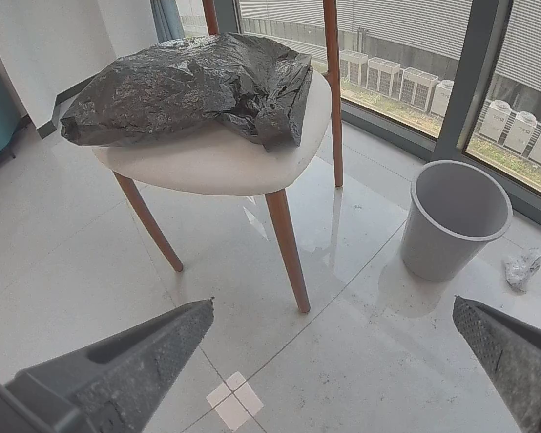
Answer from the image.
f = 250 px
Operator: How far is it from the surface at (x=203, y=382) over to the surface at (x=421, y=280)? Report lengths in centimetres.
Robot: Looks like 56.9 cm.
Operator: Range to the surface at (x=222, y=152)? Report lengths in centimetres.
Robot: The camera is 28.3 cm from the surface at (x=222, y=152).
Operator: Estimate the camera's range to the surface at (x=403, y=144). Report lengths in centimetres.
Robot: 84.8 cm.
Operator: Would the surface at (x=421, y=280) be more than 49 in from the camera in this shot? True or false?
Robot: false
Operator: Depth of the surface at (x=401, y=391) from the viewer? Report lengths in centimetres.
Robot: Roughly 43.2 cm from the viewpoint.
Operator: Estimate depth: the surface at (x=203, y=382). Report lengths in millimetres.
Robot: Depth: 530 mm.
